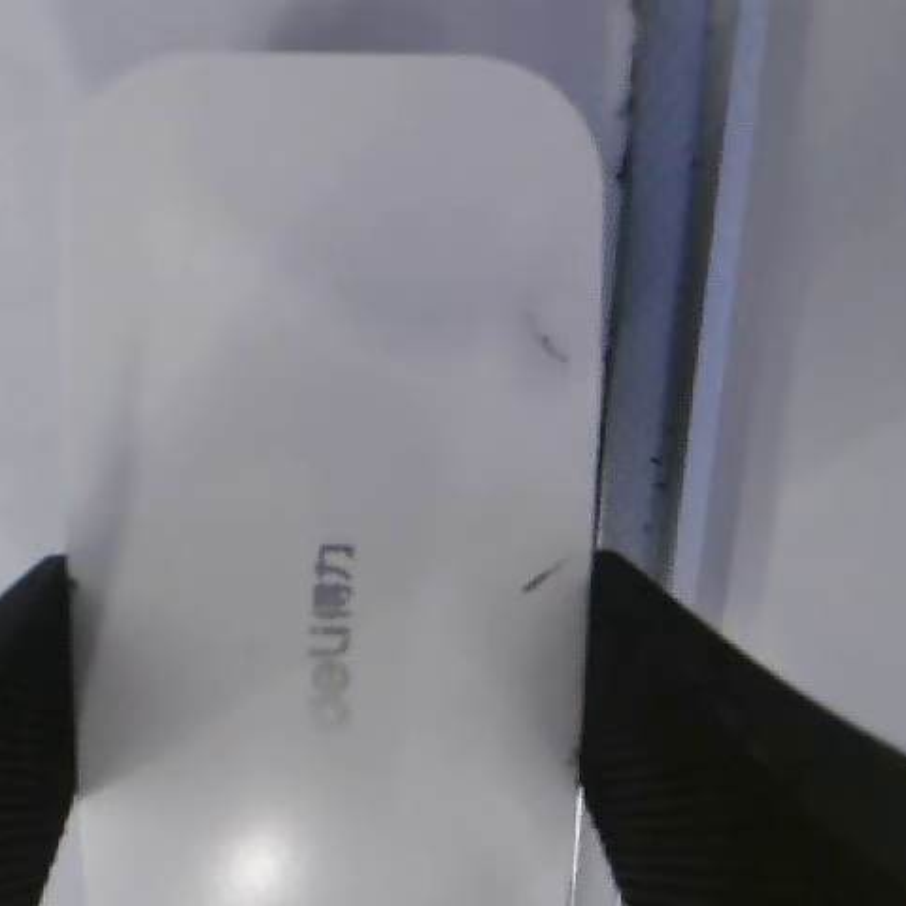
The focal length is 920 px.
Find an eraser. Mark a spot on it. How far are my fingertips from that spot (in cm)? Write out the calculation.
Where the fingertips would meet: pixel (325, 612), depth: about 12.1 cm
Eraser: pixel (331, 416), depth: about 10.2 cm
Forward = object depth - fingertip depth = 10.2 - 12.1 = -1.9 cm
Right of the fingertips: about 0.1 cm
Down from the fingertips: about -2.6 cm
Distance = sqrt(forward^2 + right^2 + down^2) = sqrt((-1.9)^2 + 0.1^2 + (-2.6)^2) = 3.2 cm
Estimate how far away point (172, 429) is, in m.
0.103
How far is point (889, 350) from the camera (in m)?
0.155
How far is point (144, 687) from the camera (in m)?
0.107
